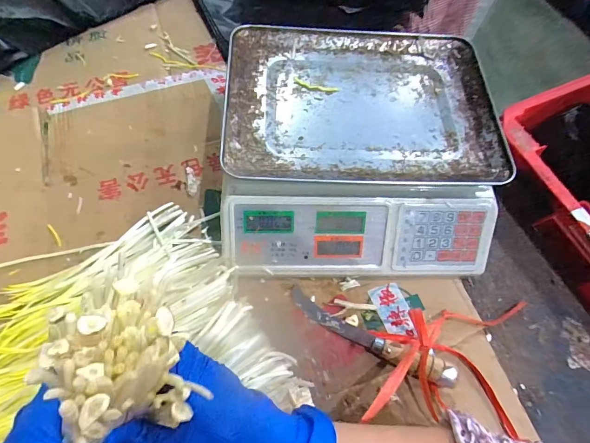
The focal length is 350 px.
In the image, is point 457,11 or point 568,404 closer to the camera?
point 568,404

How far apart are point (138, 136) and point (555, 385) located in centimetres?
65.0

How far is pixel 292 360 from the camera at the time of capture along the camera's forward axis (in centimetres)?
36.7

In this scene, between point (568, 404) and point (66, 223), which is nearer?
point (568, 404)

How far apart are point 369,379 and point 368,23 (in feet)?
1.957

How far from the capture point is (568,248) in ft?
1.608

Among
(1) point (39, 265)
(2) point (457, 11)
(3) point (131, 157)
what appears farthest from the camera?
(2) point (457, 11)

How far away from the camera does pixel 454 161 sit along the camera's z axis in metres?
0.399

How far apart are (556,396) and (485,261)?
17.0cm

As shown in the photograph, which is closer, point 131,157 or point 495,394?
point 495,394

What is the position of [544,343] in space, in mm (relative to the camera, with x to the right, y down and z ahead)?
(310, 151, 428)

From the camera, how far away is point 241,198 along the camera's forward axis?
0.393 meters

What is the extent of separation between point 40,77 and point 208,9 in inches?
12.27

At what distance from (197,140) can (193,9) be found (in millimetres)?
306

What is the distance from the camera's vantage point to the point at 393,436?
244 millimetres

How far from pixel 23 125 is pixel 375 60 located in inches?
21.17

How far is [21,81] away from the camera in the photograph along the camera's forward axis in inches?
22.83

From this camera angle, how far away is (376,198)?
0.400 metres

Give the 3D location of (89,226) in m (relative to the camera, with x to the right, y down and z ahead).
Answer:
(-0.277, 0.007, 0.467)

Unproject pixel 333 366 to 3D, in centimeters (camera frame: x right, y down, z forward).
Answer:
(4.5, 16.9, 40.3)

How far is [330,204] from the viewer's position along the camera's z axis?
0.402m

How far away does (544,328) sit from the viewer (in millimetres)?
433

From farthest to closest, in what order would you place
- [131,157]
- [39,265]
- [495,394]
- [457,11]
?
[457,11] > [131,157] > [39,265] > [495,394]
